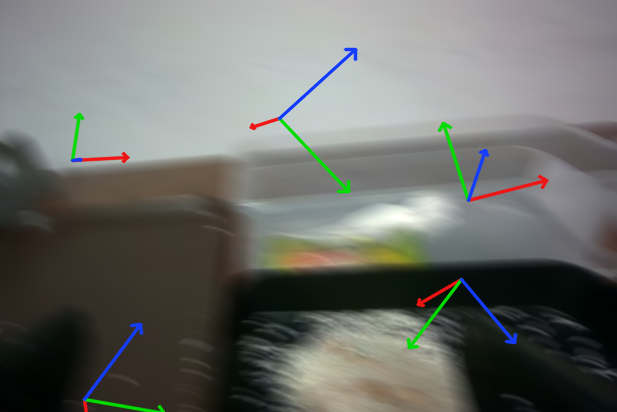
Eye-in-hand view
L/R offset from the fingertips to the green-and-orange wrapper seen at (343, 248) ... 0.07 meters right
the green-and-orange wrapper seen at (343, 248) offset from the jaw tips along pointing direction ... 0.21 meters
